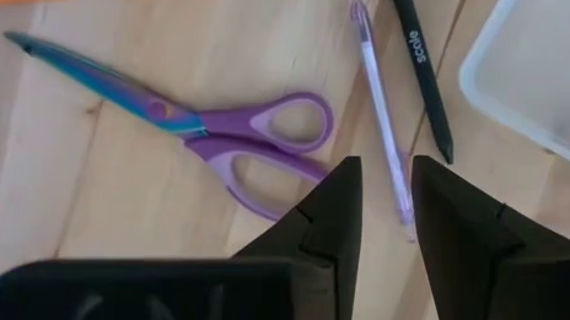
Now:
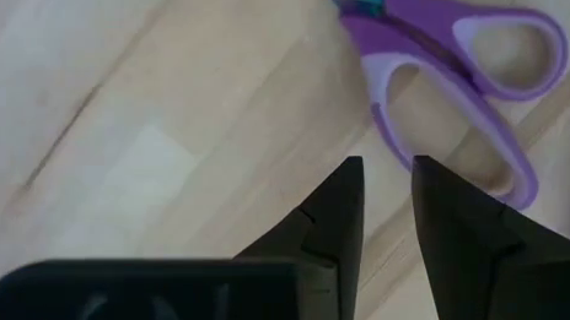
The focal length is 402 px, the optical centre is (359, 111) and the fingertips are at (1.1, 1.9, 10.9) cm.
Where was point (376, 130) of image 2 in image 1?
[237, 202]
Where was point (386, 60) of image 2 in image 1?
[222, 159]
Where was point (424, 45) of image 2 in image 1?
[240, 141]
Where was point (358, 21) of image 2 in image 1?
[196, 143]
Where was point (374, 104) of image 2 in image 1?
[227, 187]
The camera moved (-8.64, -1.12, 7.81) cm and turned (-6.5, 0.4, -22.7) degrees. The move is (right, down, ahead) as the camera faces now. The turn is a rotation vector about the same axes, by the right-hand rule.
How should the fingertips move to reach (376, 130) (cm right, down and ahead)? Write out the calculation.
Match in image 1: (237, 202)
Lens distortion: small
Corrected for the turn = (237, 202) rotated by (6.5, -0.4, 22.7) degrees = (219, 103)
Parallax in x = 219 - 376 = -157 px
Pixels from centre = 219 - 359 = -140 px
Depth = (focal length × move right - pixels from centre × move ahead) / parallax = (402 × (-8.64) - (-140) × 7.81) / (-157) = (-3473.28 - (-1093.4)) / (-157) = -2379.88 / (-157) = 15.2 cm
Right of the camera = (x - centre x) × depth / focal length = (376 - 359) × 15.2 / 402 = 0.6 cm
Down from the camera = (y - centre y) × depth / focal length = (130 - 111) × 15.2 / 402 = 0.7 cm
From the fingertips = (right, down, depth) - fingertips = (0.6, 0.7, 15.2) - (1.1, 1.9, 10.9) = (-0.5, -1.2, 4.3) cm
If I closed now, would that point be between the fingertips? no
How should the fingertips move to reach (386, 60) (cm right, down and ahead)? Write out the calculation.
Match in image 1: (222, 159)
Lens distortion: small
Corrected for the turn = (222, 159) rotated by (6.5, -0.4, 22.7) degrees = (220, 57)
Parallax in x = 220 - 386 = -166 px
Pixels from centre = 220 - 359 = -139 px
Depth = (focal length × move right - pixels from centre × move ahead) / parallax = (402 × (-8.64) - (-139) × 7.81) / (-166) = (-3473.28 - (-1085.59)) / (-166) = -2387.69 / (-166) = 14.4 cm
Right of the camera = (x - centre x) × depth / focal length = (386 - 359) × 14.4 / 402 = 1.0 cm
Down from the camera = (y - centre y) × depth / focal length = (60 - 111) × 14.4 / 402 = -1.8 cm
From the fingertips = (right, down, depth) - fingertips = (1.0, -1.8, 14.4) - (1.1, 1.9, 10.9) = (-0.1, -3.7, 3.5) cm
If I closed now, would that point be between the fingertips? no
